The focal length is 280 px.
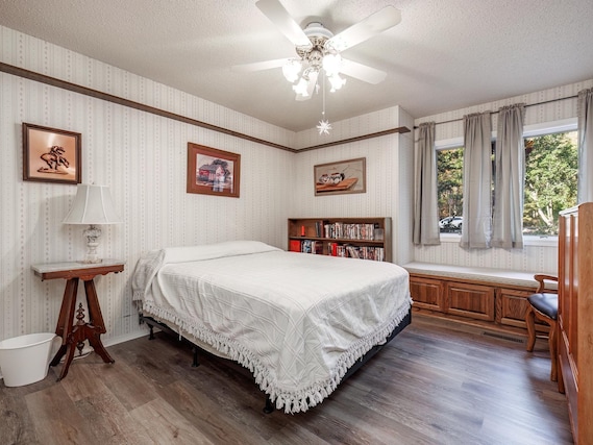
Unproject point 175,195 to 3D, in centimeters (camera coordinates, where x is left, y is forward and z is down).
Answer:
(141, 332, -32)

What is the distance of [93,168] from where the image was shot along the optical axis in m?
2.69

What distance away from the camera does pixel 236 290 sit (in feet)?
6.19

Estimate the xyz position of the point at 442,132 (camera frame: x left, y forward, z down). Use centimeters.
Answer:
(-207, 396, -127)

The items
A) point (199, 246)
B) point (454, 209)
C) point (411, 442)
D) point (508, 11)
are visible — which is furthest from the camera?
point (454, 209)

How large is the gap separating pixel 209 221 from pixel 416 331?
2767 mm

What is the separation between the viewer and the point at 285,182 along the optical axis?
475 cm

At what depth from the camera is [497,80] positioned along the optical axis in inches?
118

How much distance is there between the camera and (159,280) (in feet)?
8.46

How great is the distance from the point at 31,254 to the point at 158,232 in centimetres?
104

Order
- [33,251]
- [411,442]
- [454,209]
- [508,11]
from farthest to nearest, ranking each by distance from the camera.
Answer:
[454,209]
[33,251]
[508,11]
[411,442]

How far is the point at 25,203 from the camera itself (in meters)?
2.35

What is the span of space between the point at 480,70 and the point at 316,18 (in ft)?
6.06

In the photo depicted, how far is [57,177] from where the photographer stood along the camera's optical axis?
8.13 feet

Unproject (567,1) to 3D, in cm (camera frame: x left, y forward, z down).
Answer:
(-185, 188, -150)

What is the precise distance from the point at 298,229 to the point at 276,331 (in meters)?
3.22

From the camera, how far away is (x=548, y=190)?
3.34 m

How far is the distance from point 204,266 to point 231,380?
3.34 feet

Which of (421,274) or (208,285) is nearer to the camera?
(208,285)

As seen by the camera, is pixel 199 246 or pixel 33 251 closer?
pixel 33 251

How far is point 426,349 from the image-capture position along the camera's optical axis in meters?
2.60

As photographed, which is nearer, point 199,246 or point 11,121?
point 11,121

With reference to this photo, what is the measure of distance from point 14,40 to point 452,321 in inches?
195
